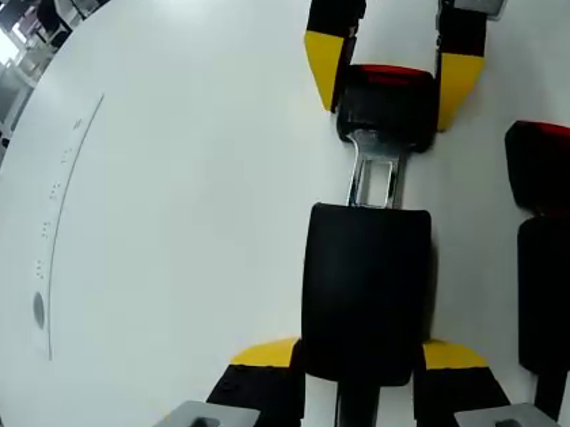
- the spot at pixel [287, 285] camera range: 0.148 m
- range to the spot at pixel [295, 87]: 0.185 m
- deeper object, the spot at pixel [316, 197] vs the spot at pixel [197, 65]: The spot at pixel [197, 65]
